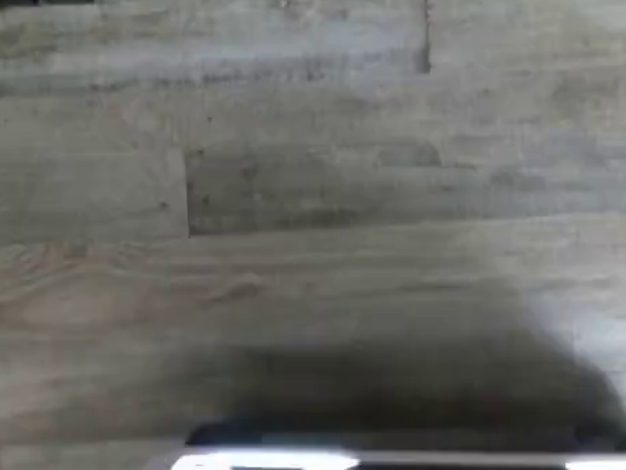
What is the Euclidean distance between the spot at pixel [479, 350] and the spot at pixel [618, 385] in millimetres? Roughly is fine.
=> Approx. 135 mm
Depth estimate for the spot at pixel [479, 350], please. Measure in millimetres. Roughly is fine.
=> Approx. 793 mm
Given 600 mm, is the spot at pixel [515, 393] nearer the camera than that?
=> No
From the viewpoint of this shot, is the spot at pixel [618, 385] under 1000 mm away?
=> Yes
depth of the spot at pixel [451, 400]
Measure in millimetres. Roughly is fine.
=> Approx. 794 mm
